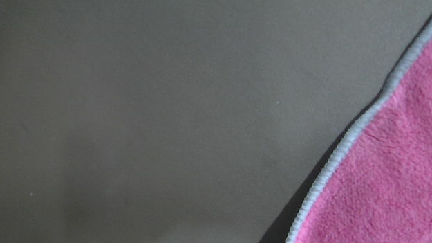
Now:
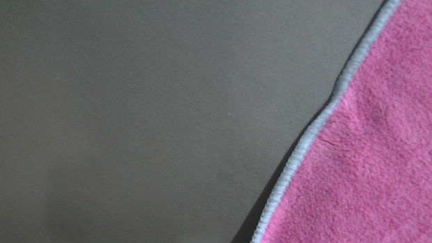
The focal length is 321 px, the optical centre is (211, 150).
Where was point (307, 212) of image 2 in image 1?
[347, 205]
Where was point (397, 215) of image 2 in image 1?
out of view
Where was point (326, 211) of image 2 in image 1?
[367, 205]
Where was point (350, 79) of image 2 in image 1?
[401, 77]
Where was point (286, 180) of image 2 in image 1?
[330, 171]
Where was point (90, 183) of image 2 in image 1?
[140, 159]
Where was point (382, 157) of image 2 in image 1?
[427, 156]
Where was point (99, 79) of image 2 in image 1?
[155, 61]
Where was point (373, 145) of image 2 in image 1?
[419, 144]
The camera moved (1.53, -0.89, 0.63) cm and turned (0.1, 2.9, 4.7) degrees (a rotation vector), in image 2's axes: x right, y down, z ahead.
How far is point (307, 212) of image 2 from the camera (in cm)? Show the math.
Match in image 1: (347, 205)
Lens distortion: small
Without the rotation = (347, 205) rotated by (-0.1, -2.9, -4.7) degrees = (332, 194)
Disparity in x = 332 − 307 = 25 px
Pixels from centre = 332 − 211 = 121 px
Depth = (focal length × move right − pixels from centre × move ahead) ÷ disparity = (321 × 1.53 − 121 × 0.63) ÷ 25 = (491.13 − 76.23) ÷ 25 = 414.9 ÷ 25 = 16.6 cm
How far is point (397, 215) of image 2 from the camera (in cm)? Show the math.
Match in image 1: out of view, so can't triangulate
Depth ≈ 16.3 cm
